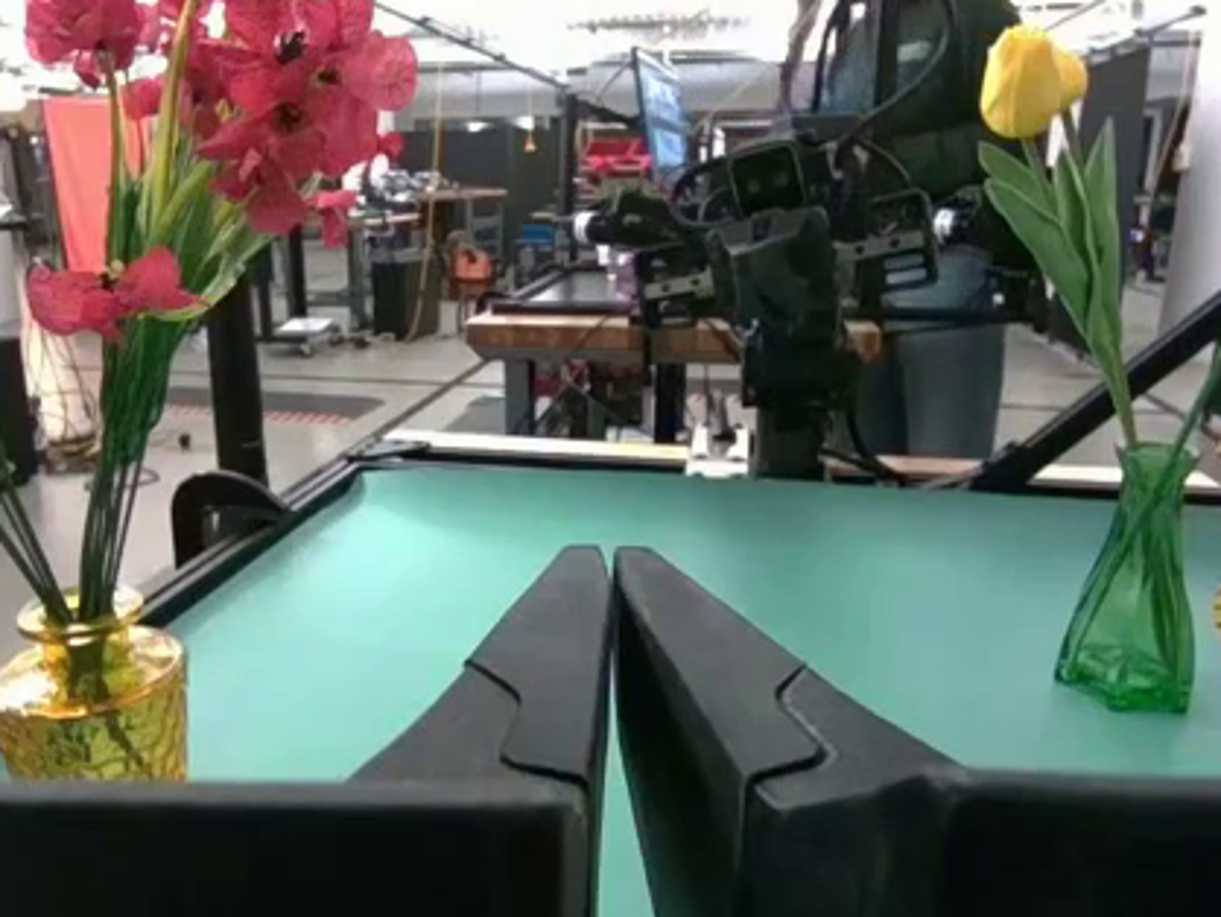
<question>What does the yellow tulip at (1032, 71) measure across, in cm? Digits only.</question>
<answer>4.1</answer>
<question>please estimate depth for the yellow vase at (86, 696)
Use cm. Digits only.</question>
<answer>35.2</answer>
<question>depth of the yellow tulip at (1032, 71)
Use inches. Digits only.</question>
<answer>16.6</answer>
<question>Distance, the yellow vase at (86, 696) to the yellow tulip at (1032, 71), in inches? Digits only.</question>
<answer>18.8</answer>
